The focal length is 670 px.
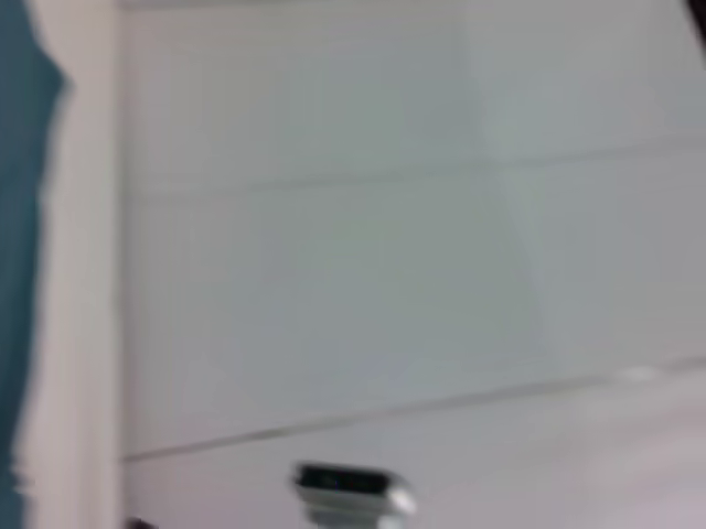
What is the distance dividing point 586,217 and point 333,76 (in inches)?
15.57

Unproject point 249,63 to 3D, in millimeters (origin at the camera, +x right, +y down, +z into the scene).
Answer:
(-136, -293, 958)

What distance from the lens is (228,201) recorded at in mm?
875

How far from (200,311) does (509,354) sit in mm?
374

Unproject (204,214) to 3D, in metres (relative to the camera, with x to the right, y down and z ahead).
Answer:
(-0.181, -0.071, 0.867)

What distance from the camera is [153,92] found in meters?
0.933

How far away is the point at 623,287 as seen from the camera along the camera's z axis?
841 millimetres

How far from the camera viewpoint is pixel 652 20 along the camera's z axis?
3.303 ft

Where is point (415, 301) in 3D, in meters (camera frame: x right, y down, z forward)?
(0.086, 0.040, 0.827)

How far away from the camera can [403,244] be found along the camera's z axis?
85.7 cm

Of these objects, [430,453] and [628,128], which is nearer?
[430,453]

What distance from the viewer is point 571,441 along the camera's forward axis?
29.97 inches

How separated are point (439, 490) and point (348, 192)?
38.8cm

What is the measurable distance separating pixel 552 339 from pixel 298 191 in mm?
370

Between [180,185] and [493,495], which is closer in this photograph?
[493,495]

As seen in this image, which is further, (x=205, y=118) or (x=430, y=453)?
(x=205, y=118)

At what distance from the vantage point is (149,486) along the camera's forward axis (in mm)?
729

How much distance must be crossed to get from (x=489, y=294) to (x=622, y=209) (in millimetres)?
220

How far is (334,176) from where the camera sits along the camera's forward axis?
2.932 ft

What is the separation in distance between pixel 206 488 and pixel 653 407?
513 mm

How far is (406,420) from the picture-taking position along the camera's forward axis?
2.512 ft
